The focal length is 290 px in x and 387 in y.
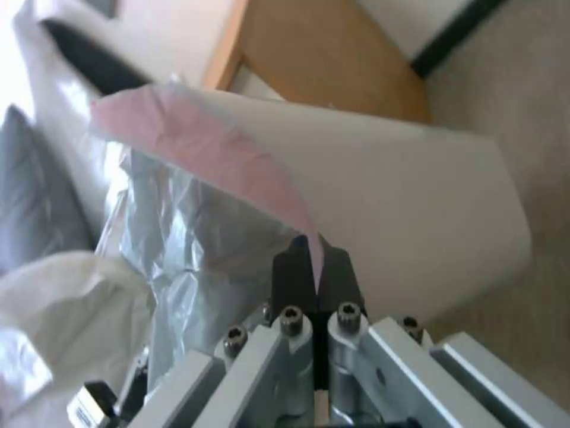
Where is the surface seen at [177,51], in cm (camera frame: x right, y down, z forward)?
(-28.4, -32.1, 75.7)

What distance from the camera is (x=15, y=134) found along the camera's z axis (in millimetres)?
658

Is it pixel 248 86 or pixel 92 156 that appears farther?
pixel 92 156

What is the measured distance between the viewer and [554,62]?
467 millimetres

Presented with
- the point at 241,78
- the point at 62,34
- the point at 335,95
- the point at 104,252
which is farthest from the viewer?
the point at 62,34

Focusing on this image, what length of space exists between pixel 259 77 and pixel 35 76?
0.66 m

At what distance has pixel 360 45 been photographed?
556mm

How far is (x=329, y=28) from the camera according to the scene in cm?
50.5

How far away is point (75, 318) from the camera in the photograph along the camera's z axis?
490mm

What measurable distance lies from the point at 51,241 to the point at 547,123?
0.98m

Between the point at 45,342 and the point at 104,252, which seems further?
the point at 104,252

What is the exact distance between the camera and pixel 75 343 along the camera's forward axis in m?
0.50

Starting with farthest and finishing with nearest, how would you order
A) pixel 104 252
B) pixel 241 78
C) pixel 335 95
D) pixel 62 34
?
pixel 62 34 > pixel 104 252 > pixel 335 95 > pixel 241 78

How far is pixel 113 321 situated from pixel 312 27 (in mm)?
530

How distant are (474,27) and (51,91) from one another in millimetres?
989

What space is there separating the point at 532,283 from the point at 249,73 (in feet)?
1.47

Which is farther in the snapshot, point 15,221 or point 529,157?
point 15,221

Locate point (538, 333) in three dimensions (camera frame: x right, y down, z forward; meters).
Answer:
(0.338, 0.119, 0.383)

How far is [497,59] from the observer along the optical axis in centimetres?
55.2

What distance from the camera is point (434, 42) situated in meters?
0.65

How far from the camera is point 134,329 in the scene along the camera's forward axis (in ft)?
1.82

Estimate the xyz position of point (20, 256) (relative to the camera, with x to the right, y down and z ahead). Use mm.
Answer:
(-602, 72, 652)

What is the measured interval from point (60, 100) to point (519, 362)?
100.8cm
